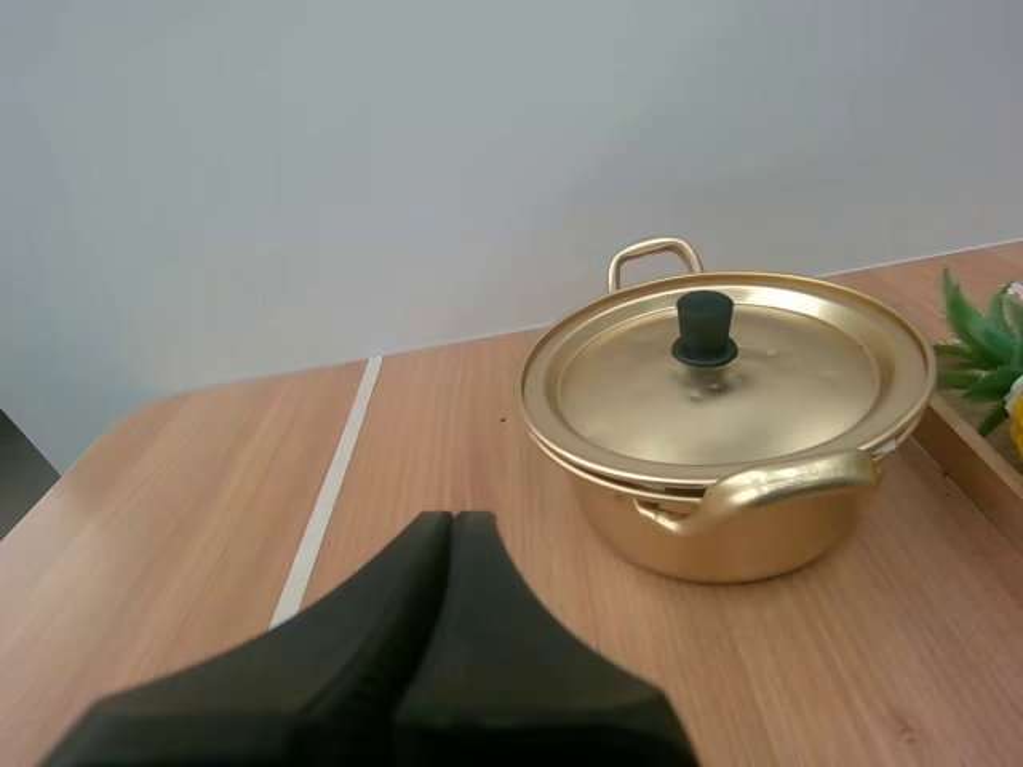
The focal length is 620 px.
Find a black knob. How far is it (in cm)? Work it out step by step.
Location: (705, 344)
Opposite edges: (704, 291), (704, 366)
Apparent span = 366 - 291 = 75 px
True span ≈ 3.2 cm
Depth = focal length · true span / apparent span = 620 · 3.2 / 75 = 26.5 cm
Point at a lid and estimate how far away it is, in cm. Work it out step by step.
Location: (680, 382)
Opposite edges: (527, 416), (917, 333)
Apparent span = √((917 - 527)² + (416 - 333)²) = 399 px
True span ≈ 16.6 cm
Depth = focal length · true span / apparent span = 620 · 16.6 / 399 = 25.8 cm
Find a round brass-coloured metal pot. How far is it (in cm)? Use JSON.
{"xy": [723, 451], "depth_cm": 22.4}
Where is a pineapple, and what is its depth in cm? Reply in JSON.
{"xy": [982, 371], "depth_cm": 28.2}
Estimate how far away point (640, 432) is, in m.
0.24
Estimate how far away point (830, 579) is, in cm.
25.2
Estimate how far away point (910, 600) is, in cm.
23.7
